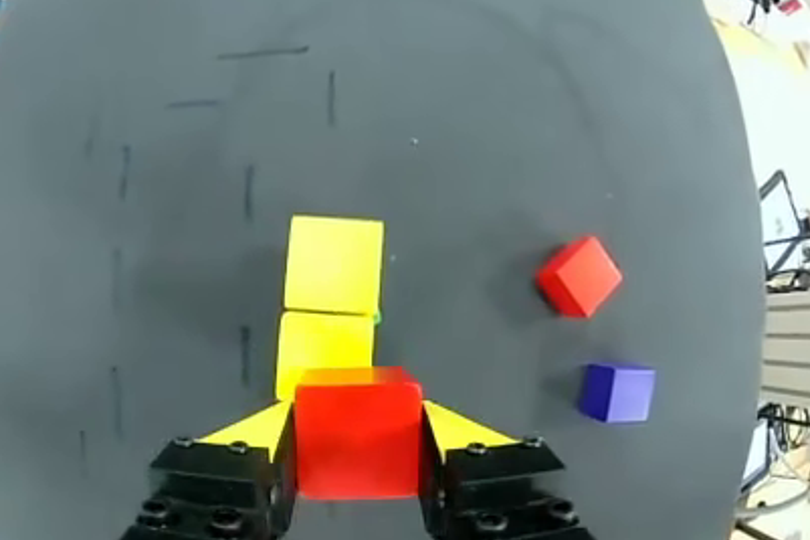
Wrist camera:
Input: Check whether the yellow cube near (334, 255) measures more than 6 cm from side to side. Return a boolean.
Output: False
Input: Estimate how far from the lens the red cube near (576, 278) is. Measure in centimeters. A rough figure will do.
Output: 19 cm
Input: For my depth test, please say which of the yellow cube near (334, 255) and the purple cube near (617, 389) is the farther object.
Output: The purple cube
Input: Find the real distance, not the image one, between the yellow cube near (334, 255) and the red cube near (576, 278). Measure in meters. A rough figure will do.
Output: 0.13 m
